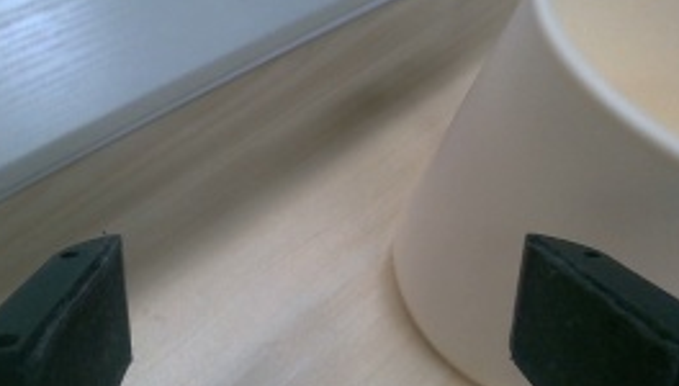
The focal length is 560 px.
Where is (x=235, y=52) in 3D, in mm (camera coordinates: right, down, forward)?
(-38, -51, 204)

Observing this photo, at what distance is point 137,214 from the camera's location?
167mm

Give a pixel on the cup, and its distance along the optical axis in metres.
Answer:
(623, 119), 0.093 metres

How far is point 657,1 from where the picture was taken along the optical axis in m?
0.15

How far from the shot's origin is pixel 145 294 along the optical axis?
0.496ft

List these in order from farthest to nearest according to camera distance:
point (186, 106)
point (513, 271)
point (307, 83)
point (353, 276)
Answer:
point (307, 83), point (186, 106), point (353, 276), point (513, 271)

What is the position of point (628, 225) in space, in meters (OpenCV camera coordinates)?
(0.048, 0.006, 0.100)

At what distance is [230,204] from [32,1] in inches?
4.27

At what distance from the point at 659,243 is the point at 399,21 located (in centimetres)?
19.0

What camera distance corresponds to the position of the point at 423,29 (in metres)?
0.27

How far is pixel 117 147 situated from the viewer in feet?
0.59

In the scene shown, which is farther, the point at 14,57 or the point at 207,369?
the point at 14,57

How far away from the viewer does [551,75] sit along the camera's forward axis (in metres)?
0.10

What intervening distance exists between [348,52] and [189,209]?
4.24 inches

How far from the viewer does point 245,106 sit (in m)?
0.21

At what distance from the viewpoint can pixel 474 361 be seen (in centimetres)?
14.9

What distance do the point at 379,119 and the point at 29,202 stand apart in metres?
0.13

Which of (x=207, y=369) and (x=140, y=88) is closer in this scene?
(x=207, y=369)
